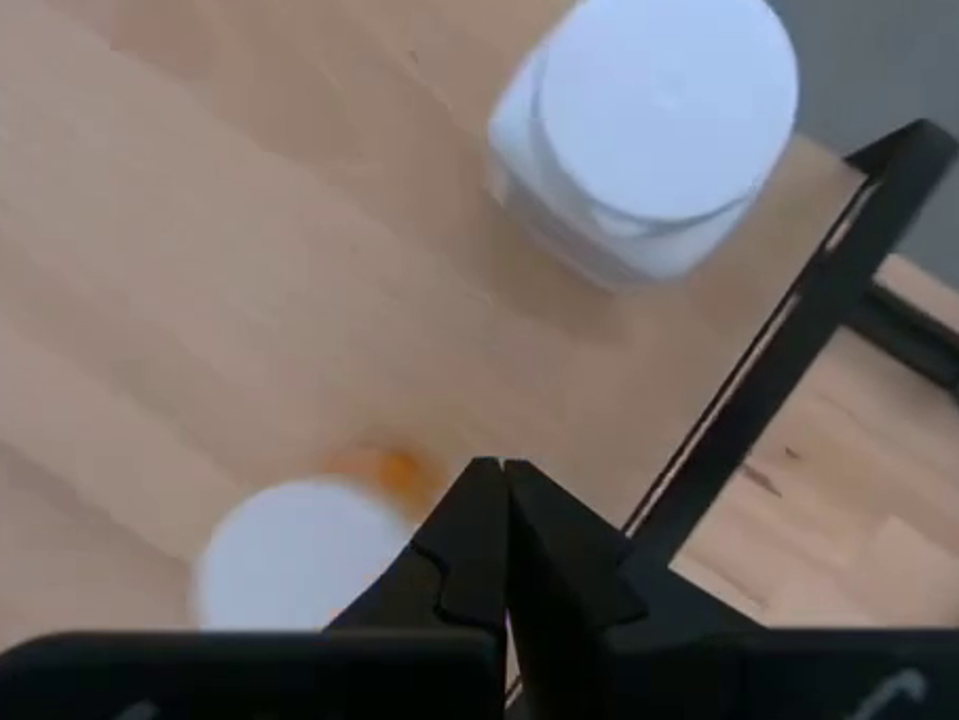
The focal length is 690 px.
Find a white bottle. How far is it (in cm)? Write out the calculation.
Location: (643, 121)
Edges: (554, 31), (744, 208)
Span in the image = sqrt((744 - 554)^2 + (208 - 31)^2) = 260 px
True span: about 4.1 cm
Depth = focal length * true span / span in the image = 690 * 4.1 / 260 = 10.9 cm
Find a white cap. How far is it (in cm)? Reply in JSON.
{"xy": [305, 545], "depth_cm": 13.0}
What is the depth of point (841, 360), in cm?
32.9
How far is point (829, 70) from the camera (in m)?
0.92
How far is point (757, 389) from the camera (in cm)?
15.5
